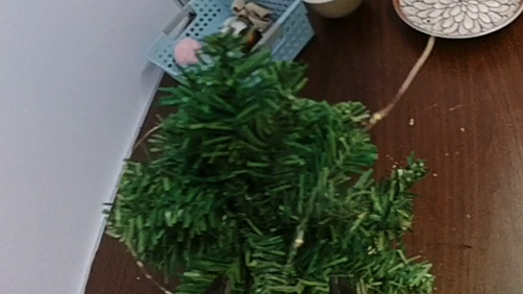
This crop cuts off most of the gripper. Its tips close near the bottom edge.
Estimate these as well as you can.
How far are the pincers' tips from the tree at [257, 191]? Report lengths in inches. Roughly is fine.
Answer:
4
